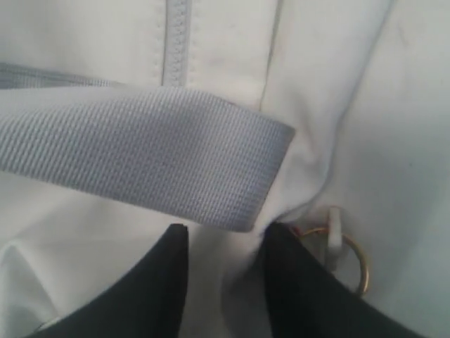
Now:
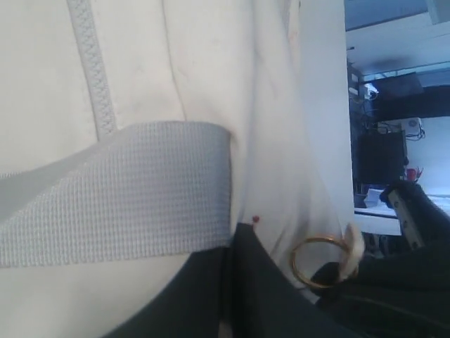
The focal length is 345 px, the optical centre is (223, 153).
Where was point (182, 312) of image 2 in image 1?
on the gripper
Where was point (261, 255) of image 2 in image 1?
on the gripper
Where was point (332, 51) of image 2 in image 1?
out of view
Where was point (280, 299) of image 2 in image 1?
on the gripper
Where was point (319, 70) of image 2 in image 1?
out of view
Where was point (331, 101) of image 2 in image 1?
out of view
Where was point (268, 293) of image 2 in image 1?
on the gripper
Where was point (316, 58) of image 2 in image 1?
out of view
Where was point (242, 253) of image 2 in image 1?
on the gripper
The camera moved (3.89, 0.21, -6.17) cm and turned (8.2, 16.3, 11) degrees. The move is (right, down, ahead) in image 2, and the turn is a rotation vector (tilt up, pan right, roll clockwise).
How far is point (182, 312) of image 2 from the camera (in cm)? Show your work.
Same point in image 1: it moves with the camera, so can't triangulate
Depth by eye ≈ 6.7 cm
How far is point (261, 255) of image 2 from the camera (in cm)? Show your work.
Same point in image 1: it moves with the camera, so can't triangulate
Depth by eye ≈ 9.3 cm
